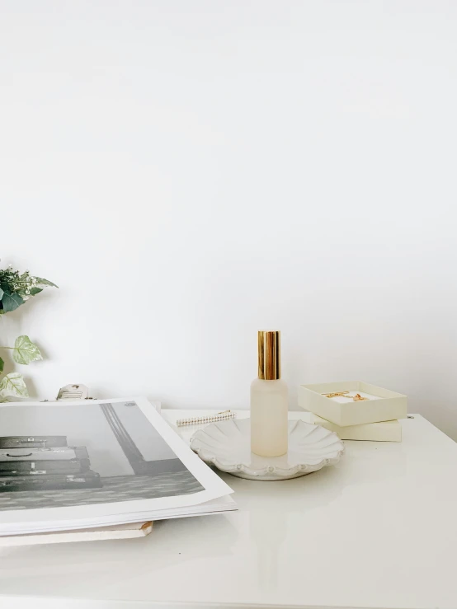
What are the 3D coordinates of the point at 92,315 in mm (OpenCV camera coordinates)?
(-267, 21, 958)

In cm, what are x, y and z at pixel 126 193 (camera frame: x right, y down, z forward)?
(-20, -22, 94)

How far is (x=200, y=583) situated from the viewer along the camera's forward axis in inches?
14.0

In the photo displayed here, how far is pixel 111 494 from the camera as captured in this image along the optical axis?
1.42 ft

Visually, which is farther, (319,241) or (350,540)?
(319,241)

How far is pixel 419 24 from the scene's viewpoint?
903mm

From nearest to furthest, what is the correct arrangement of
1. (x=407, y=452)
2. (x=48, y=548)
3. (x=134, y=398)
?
(x=48, y=548)
(x=407, y=452)
(x=134, y=398)

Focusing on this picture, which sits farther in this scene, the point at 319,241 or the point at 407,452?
the point at 319,241

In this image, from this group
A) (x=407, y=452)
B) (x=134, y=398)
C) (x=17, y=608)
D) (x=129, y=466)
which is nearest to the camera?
(x=17, y=608)

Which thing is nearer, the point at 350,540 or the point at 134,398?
the point at 350,540

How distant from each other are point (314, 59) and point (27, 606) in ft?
3.08

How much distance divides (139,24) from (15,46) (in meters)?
0.25

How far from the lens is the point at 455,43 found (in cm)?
90

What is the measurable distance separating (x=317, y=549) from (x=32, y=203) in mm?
827

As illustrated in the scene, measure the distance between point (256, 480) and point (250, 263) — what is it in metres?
0.48

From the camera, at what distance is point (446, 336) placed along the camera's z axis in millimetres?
926

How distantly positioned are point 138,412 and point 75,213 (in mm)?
444

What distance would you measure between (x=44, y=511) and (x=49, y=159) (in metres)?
0.74

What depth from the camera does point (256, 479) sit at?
21.3 inches

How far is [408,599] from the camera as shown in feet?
1.10

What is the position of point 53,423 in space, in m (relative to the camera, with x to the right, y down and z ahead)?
(-0.24, 0.16, 0.65)

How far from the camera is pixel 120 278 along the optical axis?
37.5 inches

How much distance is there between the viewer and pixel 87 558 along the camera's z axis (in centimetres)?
39
